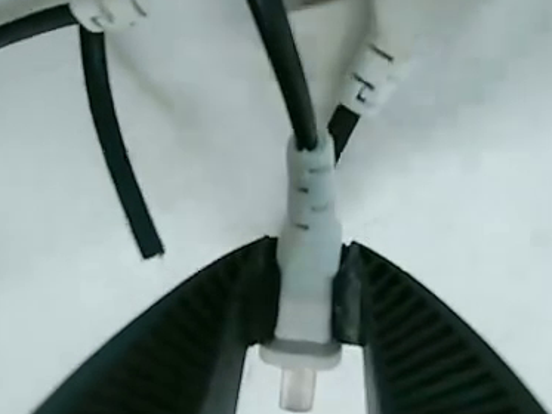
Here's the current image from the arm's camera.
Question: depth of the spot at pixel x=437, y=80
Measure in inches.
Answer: Approximately 4.9 in.

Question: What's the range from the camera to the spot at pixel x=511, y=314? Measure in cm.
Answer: Approximately 14.7 cm.

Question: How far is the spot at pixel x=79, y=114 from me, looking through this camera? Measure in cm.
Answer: Approximately 15.0 cm.

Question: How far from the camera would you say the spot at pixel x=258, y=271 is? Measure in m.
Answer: Approximately 0.120 m.

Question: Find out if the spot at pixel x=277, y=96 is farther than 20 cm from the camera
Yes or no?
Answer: No.

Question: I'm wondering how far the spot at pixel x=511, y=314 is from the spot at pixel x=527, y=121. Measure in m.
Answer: Approximately 0.046 m.

